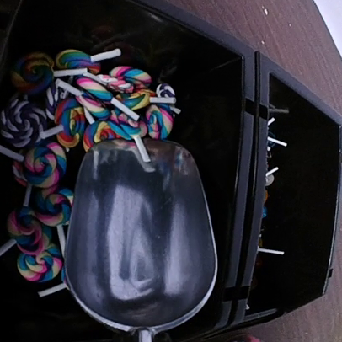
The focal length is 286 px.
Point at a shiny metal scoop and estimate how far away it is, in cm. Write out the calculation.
Position in the image: (142, 236)
Edge pixels: (65, 267), (217, 267)
Span in the image = 217 - 65 = 152 px
True span ≈ 5.9 cm
Depth = focal length × true span / span in the image = 286 × 5.9 / 152 = 11.1 cm
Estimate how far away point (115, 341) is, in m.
0.084
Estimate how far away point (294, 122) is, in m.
0.202
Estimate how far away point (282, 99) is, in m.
0.170
